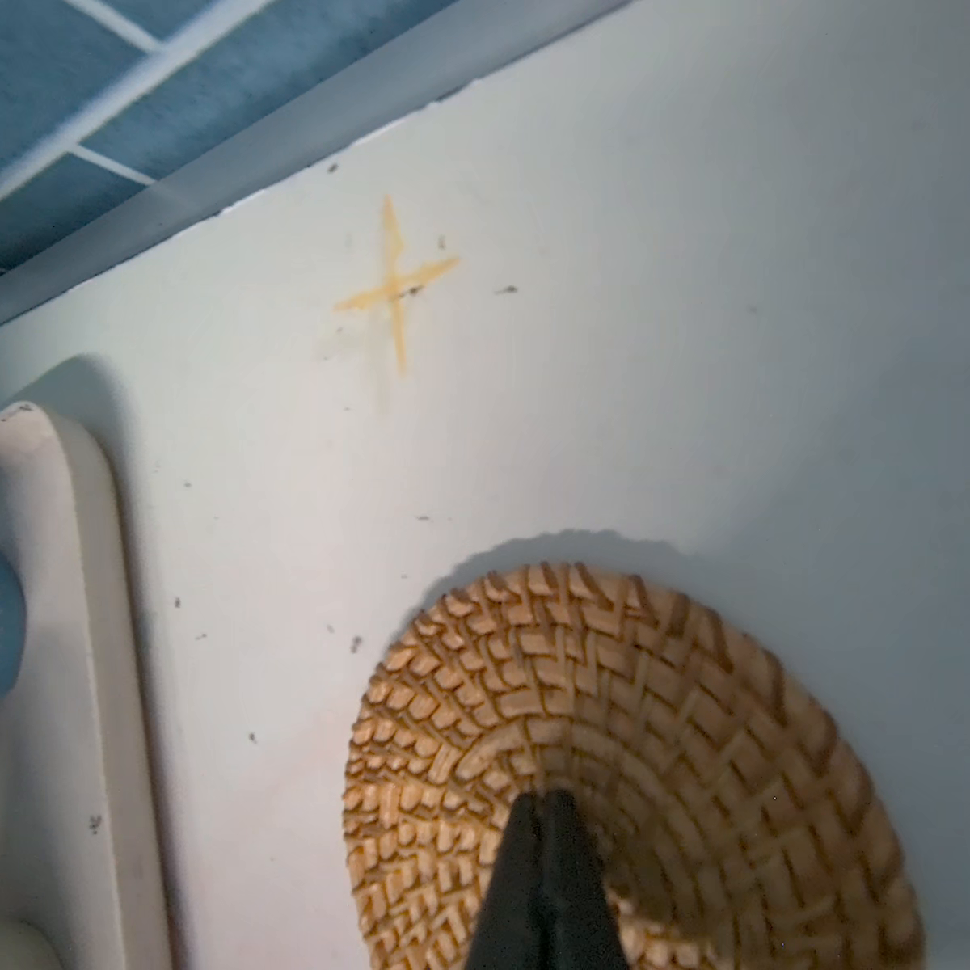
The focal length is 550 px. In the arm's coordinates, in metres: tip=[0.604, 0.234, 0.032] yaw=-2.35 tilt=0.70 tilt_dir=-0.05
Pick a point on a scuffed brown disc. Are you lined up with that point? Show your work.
Scuffed brown disc: pixel (569, 678)
Spot straight below the gripper: (557, 795)
Error right in the image ≈ 0.006 m
Error up in the image ≈ 0.023 m
Image right, in the arm's axes = (cos(yaw), sin(yaw)) = (cos(-2.35), sin(-2.35)) = (-0.703, -0.711)
Image up, in the arm's axes = (-sin(yaw), cos(yaw)) = (0.711, -0.703)
Move = error right × image right + error up × image up = 0.006 × (-0.703, -0.711) + 0.023 × (0.711, -0.703) = (0.012, -0.020) m
Goal = tip + move = (0.604, 0.234) + (0.012, -0.020) = (0.616, 0.214) m
Distance to move = √(0.012² + (-0.020)²) = 0.023 m
Lined up (within 0.02 m)? 0.023 ≥ 0.02, so no
